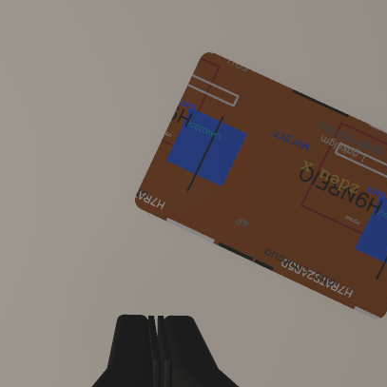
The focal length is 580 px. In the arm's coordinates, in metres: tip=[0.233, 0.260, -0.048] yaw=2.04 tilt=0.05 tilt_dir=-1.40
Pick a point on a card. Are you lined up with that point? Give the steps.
Card: at (295, 184)
Going straight down, the gripper lands at: (154, 309)
Gap right in the image: about 0.042 m
Gap up in the image: about 0.041 m
Image right, in the arm's axes = (cos(yaw), sin(yaw)) = (cos(2.04), sin(2.04)) = (-0.452, 0.892)
Image up, in the arm's axes = (-sin(yaw), cos(yaw)) = (-0.892, -0.452)
Move = gap right * image right + gap up * image up = 0.042 * (-0.452, 0.892) + 0.041 * (-0.892, -0.452) = (-0.056, 0.019) m
New position = tip + move = (0.233, 0.260) + (-0.056, 0.019) = (0.177, 0.279) m
Distance to move = sqrt((-0.056)^2 + 0.019^2) = 0.059 m
Lined up (within 0.02 m)? 0.059 >= 0.02, so no
